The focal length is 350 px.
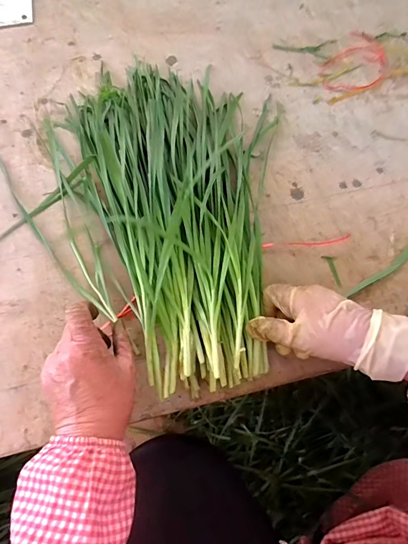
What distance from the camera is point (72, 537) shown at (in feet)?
0.76

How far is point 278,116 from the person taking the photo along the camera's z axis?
0.51 meters

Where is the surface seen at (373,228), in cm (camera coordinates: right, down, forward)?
(20.9, -5.3, 43.0)

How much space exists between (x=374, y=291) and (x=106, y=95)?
450mm

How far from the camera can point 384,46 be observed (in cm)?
56.8

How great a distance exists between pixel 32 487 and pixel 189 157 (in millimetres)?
365

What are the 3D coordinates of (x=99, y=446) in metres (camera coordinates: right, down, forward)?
(-0.082, 0.137, 0.273)

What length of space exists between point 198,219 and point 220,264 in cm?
6.1

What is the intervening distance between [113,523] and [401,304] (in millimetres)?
351

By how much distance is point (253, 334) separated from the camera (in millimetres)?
343

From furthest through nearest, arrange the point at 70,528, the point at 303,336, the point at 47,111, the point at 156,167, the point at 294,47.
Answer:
the point at 294,47 → the point at 47,111 → the point at 156,167 → the point at 303,336 → the point at 70,528

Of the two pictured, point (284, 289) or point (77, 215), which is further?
point (77, 215)

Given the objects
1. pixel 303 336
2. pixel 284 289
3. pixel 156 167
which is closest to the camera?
pixel 303 336

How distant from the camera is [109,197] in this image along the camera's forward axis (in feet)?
1.41

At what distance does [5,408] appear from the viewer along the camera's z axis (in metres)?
0.35

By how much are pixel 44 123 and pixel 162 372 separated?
0.41 m

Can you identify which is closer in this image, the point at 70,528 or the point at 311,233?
the point at 70,528

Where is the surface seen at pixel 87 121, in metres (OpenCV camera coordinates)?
(-0.167, -0.215, 0.498)

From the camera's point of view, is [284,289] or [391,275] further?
[391,275]

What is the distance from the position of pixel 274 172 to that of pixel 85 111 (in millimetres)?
288

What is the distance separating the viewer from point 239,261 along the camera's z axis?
0.37 meters

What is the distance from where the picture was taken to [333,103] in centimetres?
52.5

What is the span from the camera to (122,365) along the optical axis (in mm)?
313
